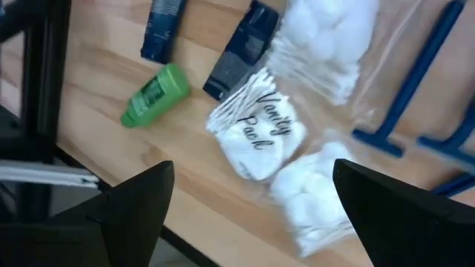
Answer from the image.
Operator: Please find the distance between the dark blue stick @ (375, 139) and the gripper's fingertips. In millimeters, please. Just the number.
Robot: 127
Operator: What two moves in the plane normal to the approach direction would put the TCP in line with the bright green bottle @ (165, 90)? In millimeters, please. Just the number. Use signs: + is right and down.
Robot: -85, -8
Operator: Advance the TCP 70 millimetres along its approach direction: would it remain short of the bright green bottle @ (165, 90)?
Robot: Yes.
